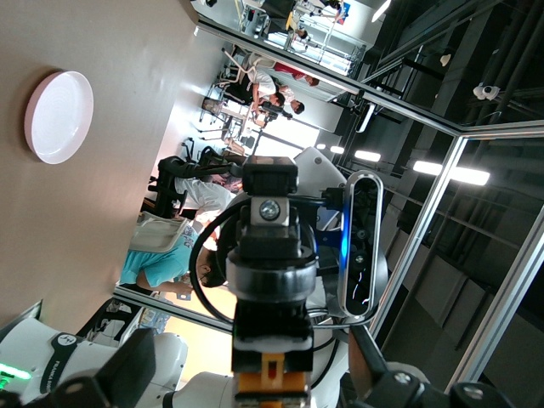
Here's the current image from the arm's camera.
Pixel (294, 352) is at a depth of 20.5 cm.
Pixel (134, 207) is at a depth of 126.4 cm.
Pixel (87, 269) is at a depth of 102.8 cm.
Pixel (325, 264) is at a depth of 28.2 cm.
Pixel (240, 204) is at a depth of 27.5 cm.
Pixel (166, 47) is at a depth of 99.3 cm.
